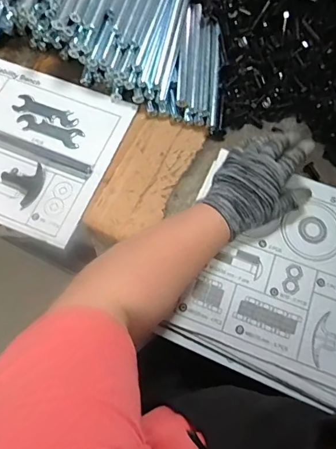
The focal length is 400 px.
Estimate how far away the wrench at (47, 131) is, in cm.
54.4
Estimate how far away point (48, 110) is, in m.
0.55
